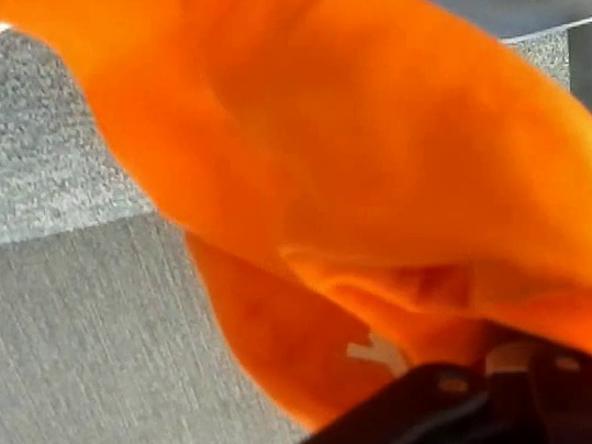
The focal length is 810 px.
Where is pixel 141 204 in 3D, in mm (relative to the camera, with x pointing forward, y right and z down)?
(1434, -255, -29)

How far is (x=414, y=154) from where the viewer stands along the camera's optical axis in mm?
149

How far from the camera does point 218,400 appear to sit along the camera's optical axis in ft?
5.347

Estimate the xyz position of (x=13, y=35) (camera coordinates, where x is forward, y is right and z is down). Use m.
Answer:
(1.267, -0.401, -0.271)

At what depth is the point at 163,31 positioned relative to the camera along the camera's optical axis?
174 millimetres

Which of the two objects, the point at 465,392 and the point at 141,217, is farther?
the point at 141,217

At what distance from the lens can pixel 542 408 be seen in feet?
0.364

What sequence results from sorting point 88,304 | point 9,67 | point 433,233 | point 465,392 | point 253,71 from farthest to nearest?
point 88,304 > point 9,67 > point 253,71 > point 433,233 > point 465,392

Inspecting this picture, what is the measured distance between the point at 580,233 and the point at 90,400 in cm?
157.0

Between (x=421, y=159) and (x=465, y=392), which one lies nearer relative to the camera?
(x=465, y=392)

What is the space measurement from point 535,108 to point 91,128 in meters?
1.274

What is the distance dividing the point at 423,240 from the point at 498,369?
2.8 centimetres

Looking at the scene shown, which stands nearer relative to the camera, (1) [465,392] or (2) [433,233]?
(1) [465,392]

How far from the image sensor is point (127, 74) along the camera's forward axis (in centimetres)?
17.6

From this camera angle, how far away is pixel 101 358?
61.89 inches

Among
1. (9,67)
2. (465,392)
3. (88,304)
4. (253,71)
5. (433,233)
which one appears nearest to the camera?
(465,392)

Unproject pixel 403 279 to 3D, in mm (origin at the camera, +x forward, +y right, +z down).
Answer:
(150, 20, 11)

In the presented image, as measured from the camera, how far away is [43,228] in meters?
1.440

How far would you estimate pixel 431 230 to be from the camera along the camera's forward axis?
0.145 m

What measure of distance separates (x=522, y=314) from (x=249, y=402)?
1546 mm

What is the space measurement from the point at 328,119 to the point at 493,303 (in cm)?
4.9

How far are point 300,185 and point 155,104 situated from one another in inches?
1.47

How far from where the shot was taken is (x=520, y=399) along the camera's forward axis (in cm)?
11.9
